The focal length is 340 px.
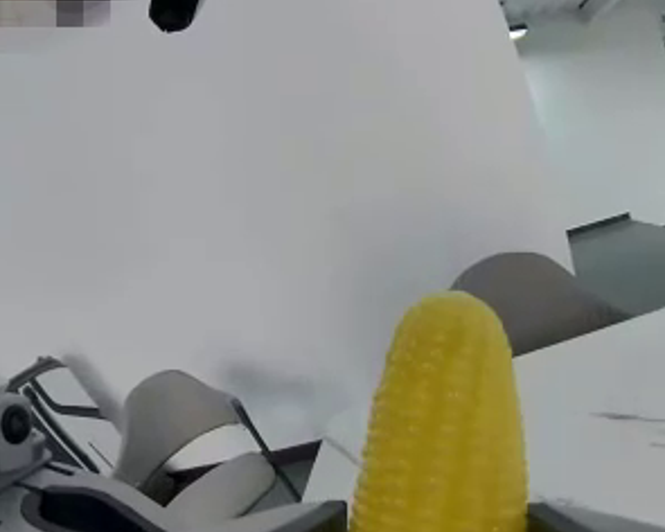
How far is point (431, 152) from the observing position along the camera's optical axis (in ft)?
3.686

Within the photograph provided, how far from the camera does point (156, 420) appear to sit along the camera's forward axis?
119.0 centimetres

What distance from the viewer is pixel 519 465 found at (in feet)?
0.270

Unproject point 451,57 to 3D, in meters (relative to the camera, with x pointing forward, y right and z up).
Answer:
(1.030, 0.348, 0.700)

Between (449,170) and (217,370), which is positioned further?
(217,370)

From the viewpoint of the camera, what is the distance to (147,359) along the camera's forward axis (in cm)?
179.4

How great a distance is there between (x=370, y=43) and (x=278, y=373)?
1363 mm

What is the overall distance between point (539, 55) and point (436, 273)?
3.623 meters

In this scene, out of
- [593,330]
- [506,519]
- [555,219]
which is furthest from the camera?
[555,219]

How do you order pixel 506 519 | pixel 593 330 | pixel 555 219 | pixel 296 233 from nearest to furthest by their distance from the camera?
pixel 506 519
pixel 593 330
pixel 555 219
pixel 296 233

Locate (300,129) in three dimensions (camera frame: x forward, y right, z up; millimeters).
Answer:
(1241, -121, 481)

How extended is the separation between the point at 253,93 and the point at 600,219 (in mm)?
3859

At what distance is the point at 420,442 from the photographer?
90 millimetres

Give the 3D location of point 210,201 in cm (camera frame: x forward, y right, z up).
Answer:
(141.9, -48.7, 26.1)

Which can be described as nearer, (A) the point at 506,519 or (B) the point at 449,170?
(A) the point at 506,519

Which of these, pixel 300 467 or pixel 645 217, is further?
pixel 645 217

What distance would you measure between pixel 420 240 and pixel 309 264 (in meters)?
0.434

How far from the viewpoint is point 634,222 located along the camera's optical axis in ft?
9.813

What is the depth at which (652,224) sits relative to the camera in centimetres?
273.1

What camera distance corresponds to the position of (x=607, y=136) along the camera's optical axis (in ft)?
9.917

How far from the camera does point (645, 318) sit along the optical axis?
32.0 centimetres

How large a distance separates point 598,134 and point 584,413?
13.854 feet

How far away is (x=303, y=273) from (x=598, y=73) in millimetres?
4014
